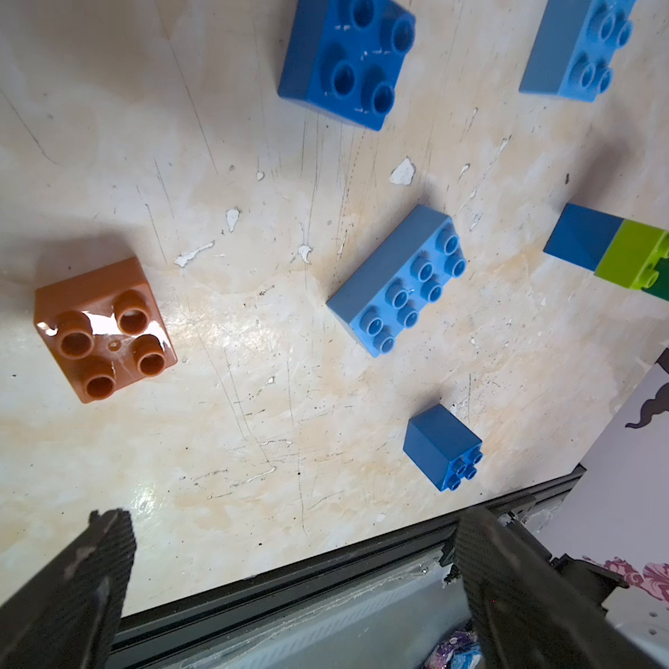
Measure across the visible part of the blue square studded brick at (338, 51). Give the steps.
Physical size ≈ 3.5 cm
Edge pixels: (291, 36), (399, 71)
Apparent size = √((399 - 291)² + (71 - 36)²) = 114 px
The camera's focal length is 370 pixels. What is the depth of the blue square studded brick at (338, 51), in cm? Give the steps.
Depth = focal length · physical size / apparent size = 370 · 3.5 / 114 = 11.4 cm
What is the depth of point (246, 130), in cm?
12.3
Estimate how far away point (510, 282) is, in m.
0.251
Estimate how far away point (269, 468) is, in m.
0.214
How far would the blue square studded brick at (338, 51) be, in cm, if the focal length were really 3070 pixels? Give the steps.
Depth = focal length · physical size / apparent size = 3070 · 3.5 / 114 = 94.3 cm
